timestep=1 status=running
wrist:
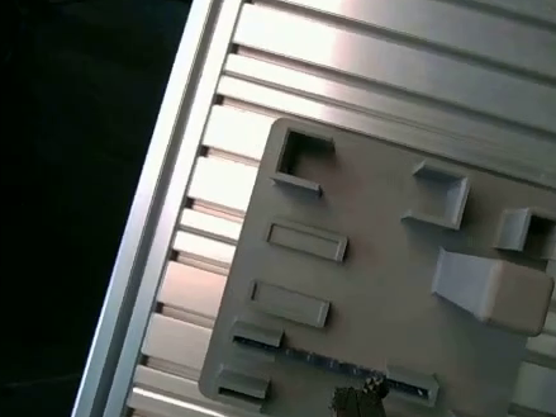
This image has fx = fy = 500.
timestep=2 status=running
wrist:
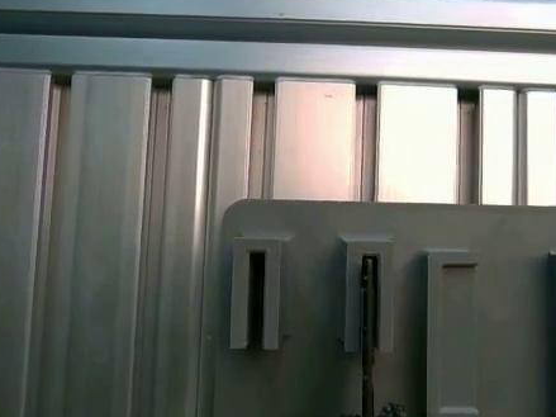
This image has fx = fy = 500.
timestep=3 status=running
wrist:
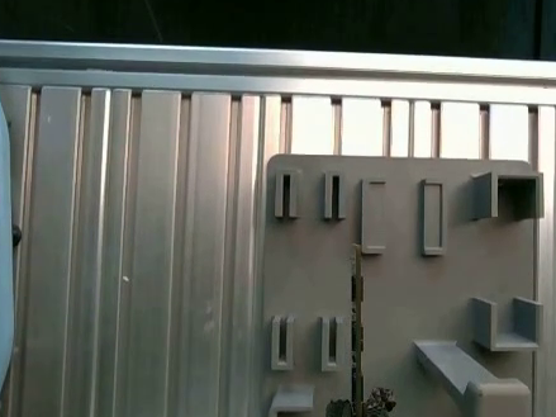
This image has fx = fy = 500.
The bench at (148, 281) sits 39cm from the camera.
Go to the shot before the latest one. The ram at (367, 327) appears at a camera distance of 16cm.
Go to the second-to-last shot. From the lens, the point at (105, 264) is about 19cm away.
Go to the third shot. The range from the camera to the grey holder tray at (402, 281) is 38cm.
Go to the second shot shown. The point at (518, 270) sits 18cm from the camera.
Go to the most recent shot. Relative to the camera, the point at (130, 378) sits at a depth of 39cm.
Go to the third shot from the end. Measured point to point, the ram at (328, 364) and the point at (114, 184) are 97cm apart.
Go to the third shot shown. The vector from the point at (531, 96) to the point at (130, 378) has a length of 38cm.
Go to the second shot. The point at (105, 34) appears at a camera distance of 20cm.
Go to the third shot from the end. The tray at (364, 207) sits 36cm from the camera.
